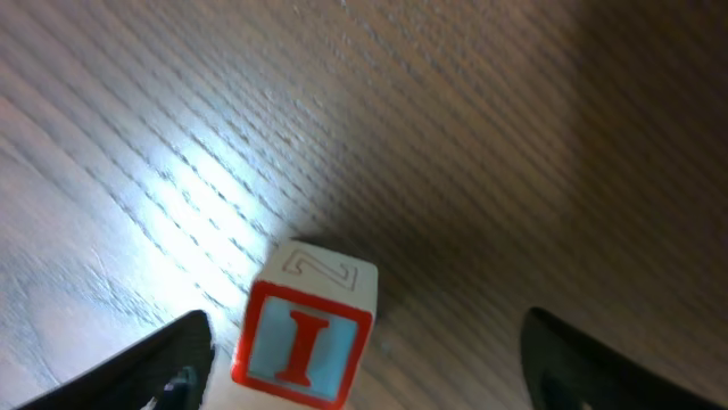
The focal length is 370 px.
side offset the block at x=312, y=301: Left by 11 mm
